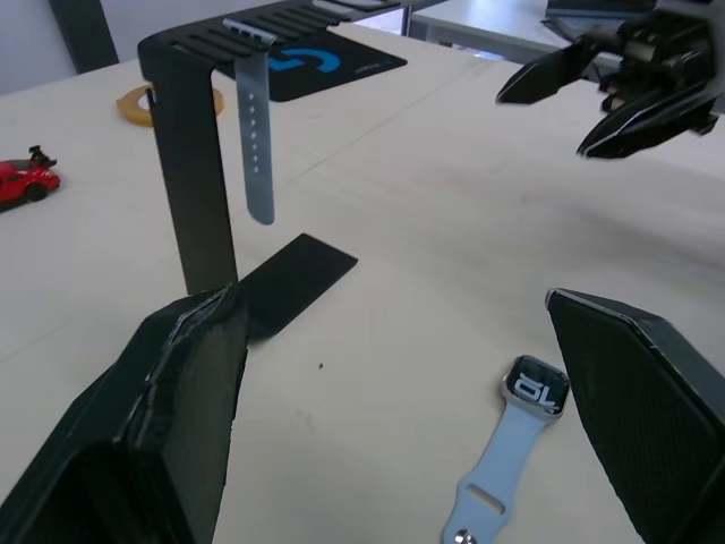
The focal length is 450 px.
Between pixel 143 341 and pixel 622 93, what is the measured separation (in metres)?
0.308

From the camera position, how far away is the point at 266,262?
335 millimetres

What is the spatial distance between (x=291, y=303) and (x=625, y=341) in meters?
0.251

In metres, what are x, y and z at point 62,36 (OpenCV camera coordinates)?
(-0.452, -0.357, 0.675)

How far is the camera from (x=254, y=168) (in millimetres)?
245

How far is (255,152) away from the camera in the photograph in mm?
237

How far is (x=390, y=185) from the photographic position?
1.392 ft

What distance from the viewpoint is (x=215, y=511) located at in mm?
72

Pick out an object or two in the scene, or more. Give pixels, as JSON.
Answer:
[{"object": "stand", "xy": [198, 193]}]

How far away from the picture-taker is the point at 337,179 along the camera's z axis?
426 mm

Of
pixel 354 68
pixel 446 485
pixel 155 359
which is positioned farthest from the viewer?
pixel 354 68

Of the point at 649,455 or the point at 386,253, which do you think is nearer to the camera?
the point at 649,455

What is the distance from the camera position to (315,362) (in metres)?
0.277

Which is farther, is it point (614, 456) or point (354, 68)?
point (354, 68)

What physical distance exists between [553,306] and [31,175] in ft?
1.403

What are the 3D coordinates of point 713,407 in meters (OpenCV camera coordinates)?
(0.046, 0.018, 0.058)

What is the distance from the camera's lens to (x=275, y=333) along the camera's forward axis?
290 mm

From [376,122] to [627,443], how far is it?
1.602ft
